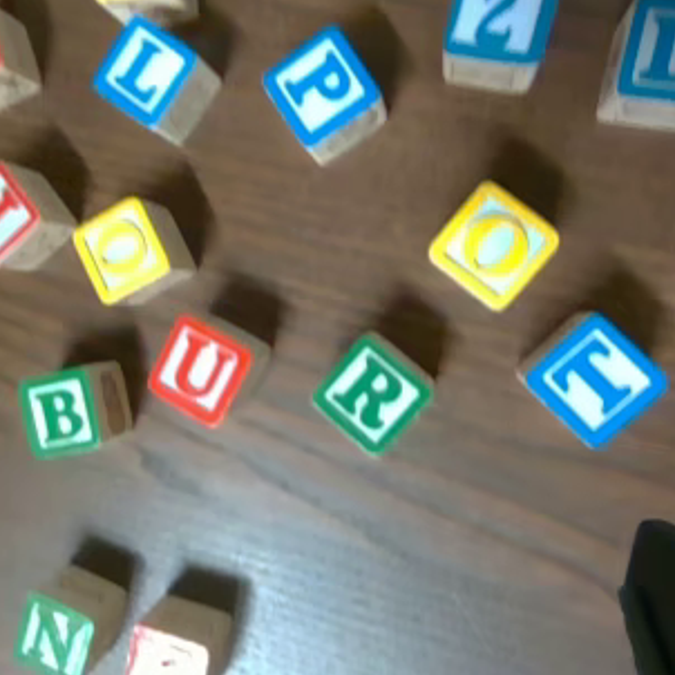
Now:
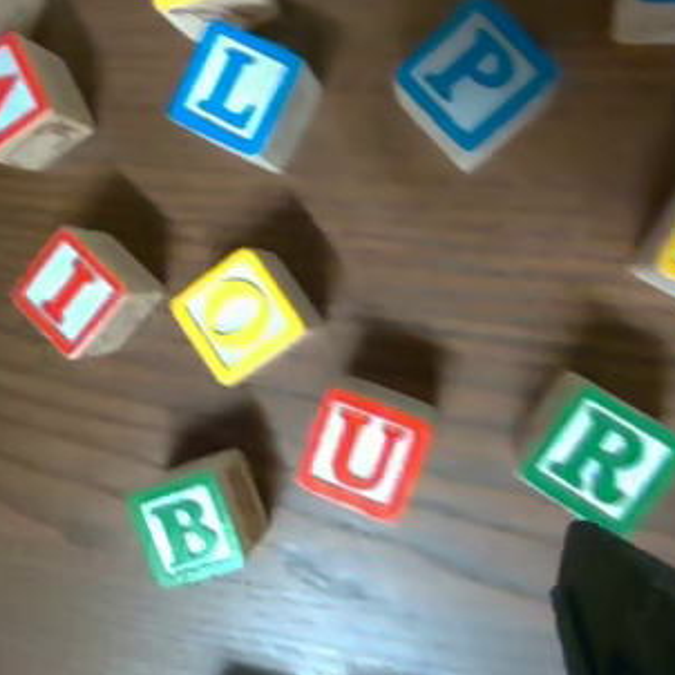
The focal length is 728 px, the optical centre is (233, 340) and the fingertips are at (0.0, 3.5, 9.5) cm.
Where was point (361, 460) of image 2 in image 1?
[197, 374]
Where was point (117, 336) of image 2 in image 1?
[34, 257]
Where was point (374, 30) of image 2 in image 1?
[269, 41]
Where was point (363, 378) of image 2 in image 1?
[219, 316]
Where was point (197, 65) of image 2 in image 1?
[119, 48]
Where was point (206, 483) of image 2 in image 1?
[80, 378]
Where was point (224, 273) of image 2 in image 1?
[116, 215]
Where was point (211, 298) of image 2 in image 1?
[103, 233]
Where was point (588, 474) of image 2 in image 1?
[360, 405]
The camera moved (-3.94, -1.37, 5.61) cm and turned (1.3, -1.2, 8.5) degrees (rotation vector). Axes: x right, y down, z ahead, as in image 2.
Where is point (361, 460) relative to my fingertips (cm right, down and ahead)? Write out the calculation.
In image 1: (197, 374)
Lens distortion: small
With the camera's turn undone = (197, 374) rotated by (-1.3, 1.2, -8.5) degrees = (219, 394)
Shift in x = 219 − 361 = -142 px
Pixels from centre = 219 − 233 = -14 px
Depth = (focal length × move right − pixels from centre × move ahead) ÷ shift = (728 × (-3.94) − (-14) × 5.61) ÷ (-142) = (-2868.32 − (-78.54)) ÷ (-142) = -2789.78 ÷ (-142) = 19.6 cm
Right of the camera = (x − centre x) × depth ÷ focal length = (361 − 233) × 19.6 ÷ 728 = 3.4 cm
Down from the camera = (y − centre y) × depth ÷ focal length = (460 − 340) × 19.6 ÷ 728 = 3.2 cm
From the fingertips = (right, down, depth) − fingertips = (3.4, 3.2, 19.6) − (0.0, 3.5, 9.5) = (3.4, -0.3, 10.1) cm
Between the fingers? no
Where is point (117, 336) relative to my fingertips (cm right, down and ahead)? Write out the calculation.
In image 1: (34, 257)
Lens distortion: small
With the camera's turn undone = (34, 257) rotated by (-1.3, 1.2, -8.5) degrees = (42, 303)
Shift in x = 42 − 117 = -75 px
Pixels from centre = 42 − 233 = -191 px
Depth = (focal length × move right − pixels from centre × move ahead) ÷ shift = (728 × (-3.94) − (-191) × 5.61) ÷ (-75) = (-2868.32 − (-1071.51)) ÷ (-75) = -1796.81 ÷ (-75) = 24.0 cm
Right of the camera = (x − centre x) × depth ÷ focal length = (117 − 233) × 24.0 ÷ 728 = -3.8 cm
Down from the camera = (y − centre y) × depth ÷ focal length = (336 − 340) × 24.0 ÷ 728 = -0.1 cm
From the fingertips = (right, down, depth) − fingertips = (-3.8, -0.1, 24.0) − (0.0, 3.5, 9.5) = (-3.8, -3.6, 14.5) cm
Between the fingers? no
